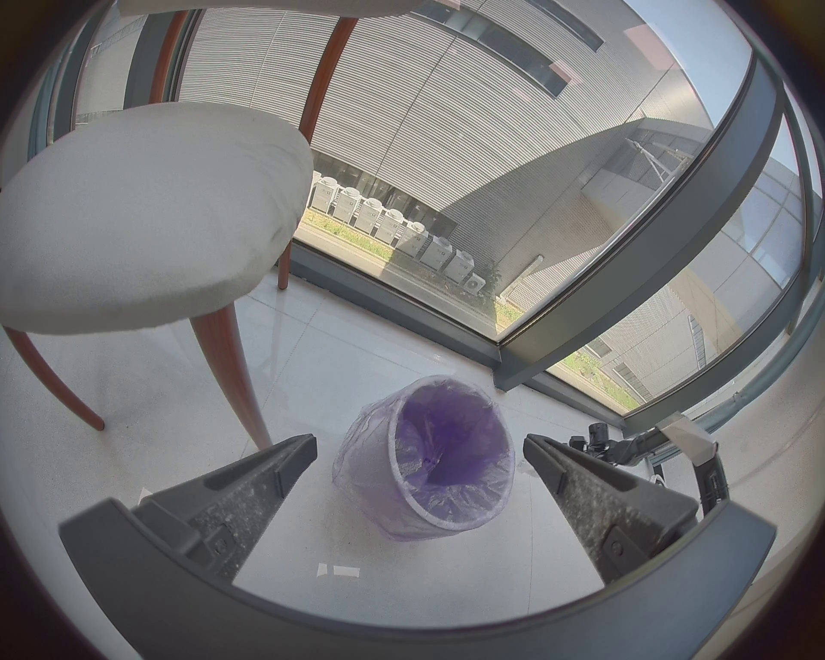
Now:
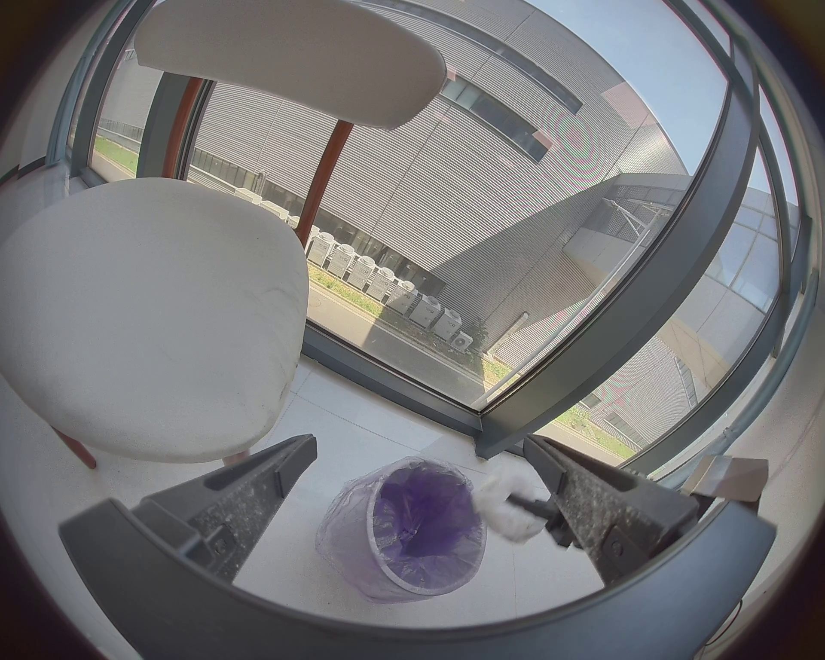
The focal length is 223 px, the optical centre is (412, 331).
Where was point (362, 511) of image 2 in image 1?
[383, 434]
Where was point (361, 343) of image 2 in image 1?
[373, 270]
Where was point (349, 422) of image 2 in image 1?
[365, 350]
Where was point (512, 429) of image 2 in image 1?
[529, 361]
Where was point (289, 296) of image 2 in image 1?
[290, 154]
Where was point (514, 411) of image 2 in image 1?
[536, 340]
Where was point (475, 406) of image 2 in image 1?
[493, 337]
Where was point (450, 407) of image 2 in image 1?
[469, 336]
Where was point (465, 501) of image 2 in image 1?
[492, 426]
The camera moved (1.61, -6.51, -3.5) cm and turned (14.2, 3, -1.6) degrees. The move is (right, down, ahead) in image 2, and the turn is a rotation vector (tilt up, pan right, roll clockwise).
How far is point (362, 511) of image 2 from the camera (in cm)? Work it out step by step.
Match in image 1: (383, 434)
Lens distortion: too large to triangulate
Estimated depth: about 25.5 cm
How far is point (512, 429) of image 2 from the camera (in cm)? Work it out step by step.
Match in image 1: (529, 361)
Lens distortion: too large to triangulate
Estimated depth: about 65.2 cm
